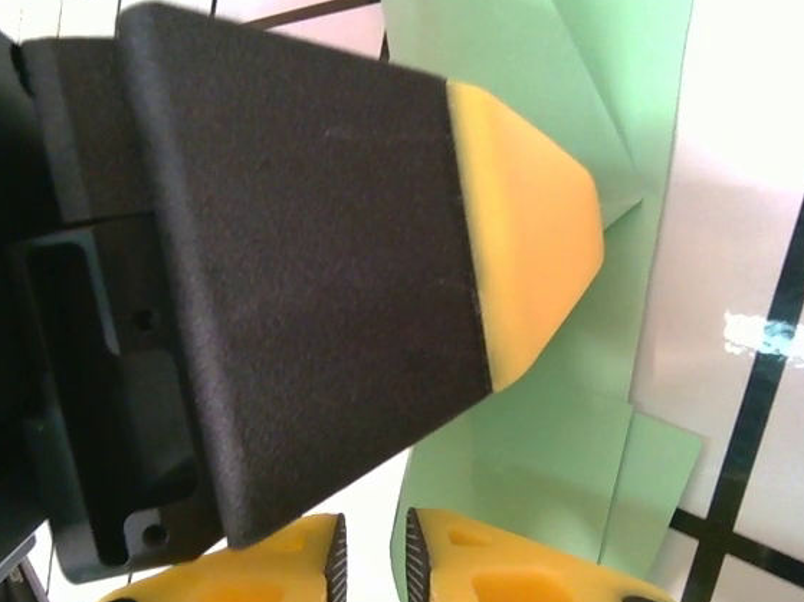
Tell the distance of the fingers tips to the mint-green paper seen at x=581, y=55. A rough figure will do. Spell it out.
ten centimetres
